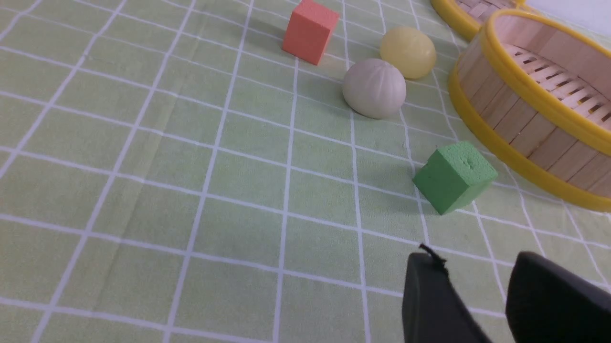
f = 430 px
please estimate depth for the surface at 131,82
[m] 0.285 meters.
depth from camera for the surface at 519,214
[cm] 32.7 centimeters.
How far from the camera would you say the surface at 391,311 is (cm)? 23.2 centimeters.
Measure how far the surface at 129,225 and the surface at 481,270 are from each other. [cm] 21.1 centimeters.
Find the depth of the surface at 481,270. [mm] 275 millimeters.
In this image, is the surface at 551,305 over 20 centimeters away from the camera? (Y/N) N.
